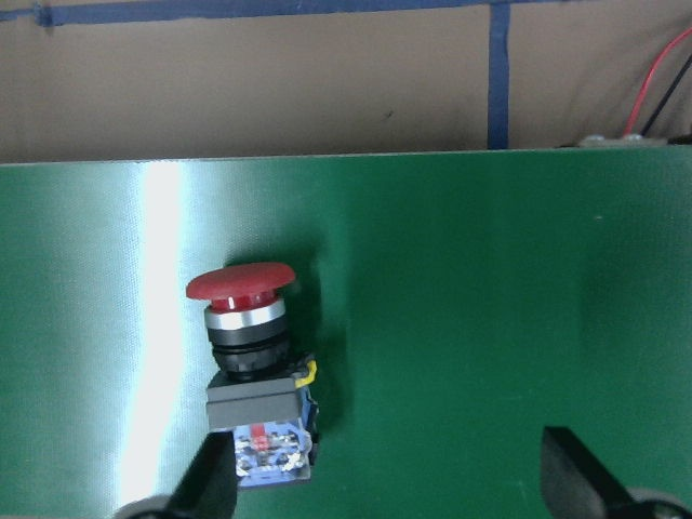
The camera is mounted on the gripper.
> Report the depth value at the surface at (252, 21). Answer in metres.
The surface at (252, 21) appears at a camera distance of 0.26 m.
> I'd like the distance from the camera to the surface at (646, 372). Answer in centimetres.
The distance from the camera to the surface at (646, 372) is 19 cm.
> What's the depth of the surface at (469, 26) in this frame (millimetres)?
Measured from the camera, the surface at (469, 26) is 251 mm away.
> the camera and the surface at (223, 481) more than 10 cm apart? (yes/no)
Yes
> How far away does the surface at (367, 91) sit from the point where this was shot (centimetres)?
In camera coordinates, the surface at (367, 91) has a depth of 26 cm.
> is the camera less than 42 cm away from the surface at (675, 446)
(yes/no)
Yes
